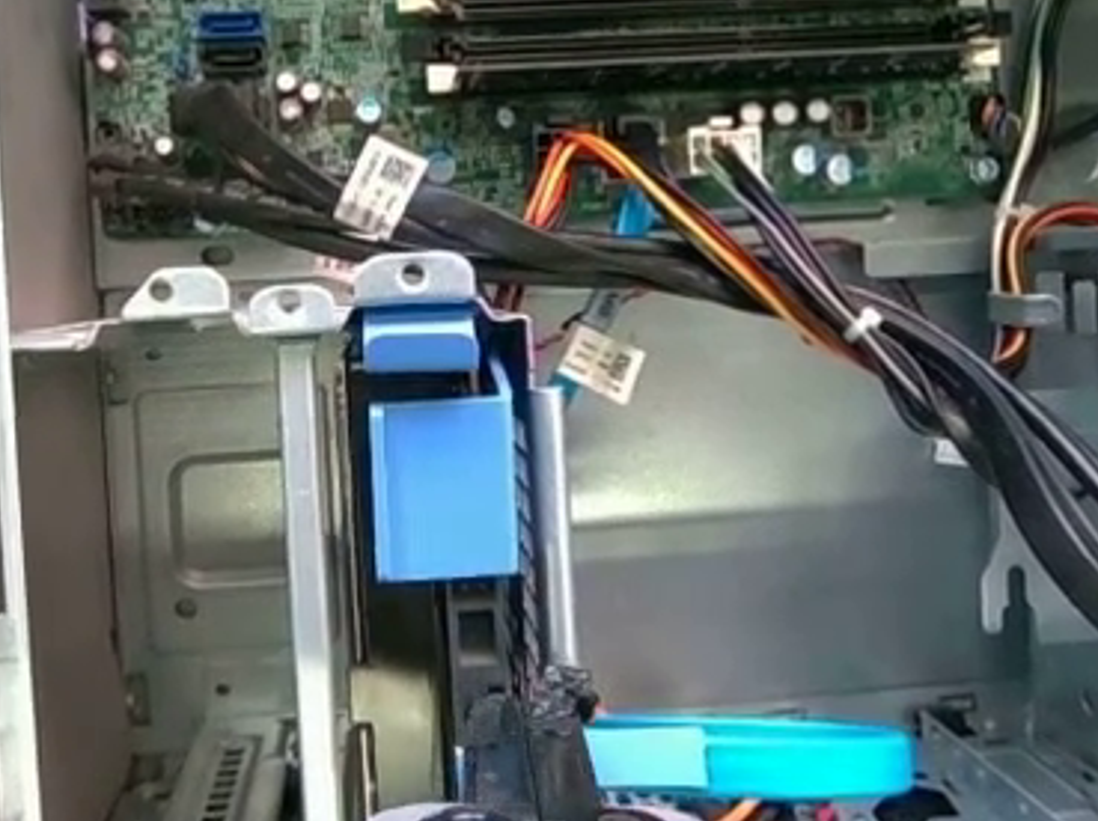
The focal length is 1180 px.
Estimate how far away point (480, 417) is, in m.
0.173
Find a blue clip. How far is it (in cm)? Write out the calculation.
Position in the image: (712, 757)
Edges: (748, 795), (750, 718)
Apparent size = √((750 - 748)² + (795 - 718)²) = 77 px
Physical size ≈ 1.1 cm
Distance from the camera = focal length × physical size / apparent size = 1180 × 1.1 / 77 = 16.9 cm
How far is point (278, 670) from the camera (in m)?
0.323
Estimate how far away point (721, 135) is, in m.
0.297
